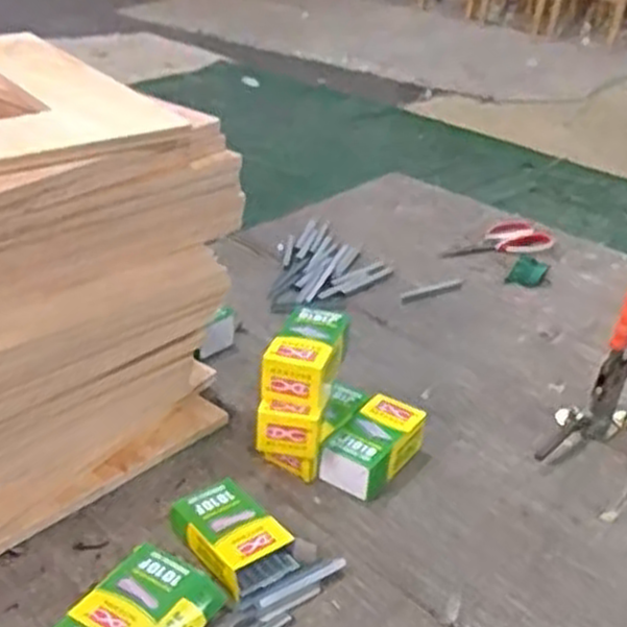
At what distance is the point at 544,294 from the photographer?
4.312 ft

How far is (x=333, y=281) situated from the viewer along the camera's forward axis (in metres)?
1.302

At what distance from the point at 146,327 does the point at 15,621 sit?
0.316 metres

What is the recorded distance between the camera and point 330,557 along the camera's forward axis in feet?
2.630

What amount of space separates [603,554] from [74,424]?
549mm

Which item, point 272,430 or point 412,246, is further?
point 412,246

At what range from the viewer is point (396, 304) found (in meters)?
1.269

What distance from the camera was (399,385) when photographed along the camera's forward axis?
108.7cm

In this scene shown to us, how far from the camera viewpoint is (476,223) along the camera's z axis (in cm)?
152.0

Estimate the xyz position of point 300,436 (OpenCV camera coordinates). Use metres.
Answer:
(-0.013, 0.129, 0.869)

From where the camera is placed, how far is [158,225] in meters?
0.824

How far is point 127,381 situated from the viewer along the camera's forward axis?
2.864 feet

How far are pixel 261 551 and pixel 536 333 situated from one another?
591 mm

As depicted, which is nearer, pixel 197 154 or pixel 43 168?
pixel 43 168

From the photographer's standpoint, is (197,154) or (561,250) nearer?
(197,154)

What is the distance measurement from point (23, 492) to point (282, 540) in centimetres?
27.2

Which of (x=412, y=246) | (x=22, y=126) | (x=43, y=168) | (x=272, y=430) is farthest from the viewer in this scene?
(x=412, y=246)

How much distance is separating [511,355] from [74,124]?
648 millimetres

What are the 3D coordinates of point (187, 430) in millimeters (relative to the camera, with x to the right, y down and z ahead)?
(-147, 135, 957)

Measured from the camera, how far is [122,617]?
0.697 metres

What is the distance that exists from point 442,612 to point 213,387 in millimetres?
406

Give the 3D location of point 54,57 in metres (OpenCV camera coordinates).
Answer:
(-0.317, -0.311, 1.039)

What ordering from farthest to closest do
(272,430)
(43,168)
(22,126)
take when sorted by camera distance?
(272,430) → (22,126) → (43,168)
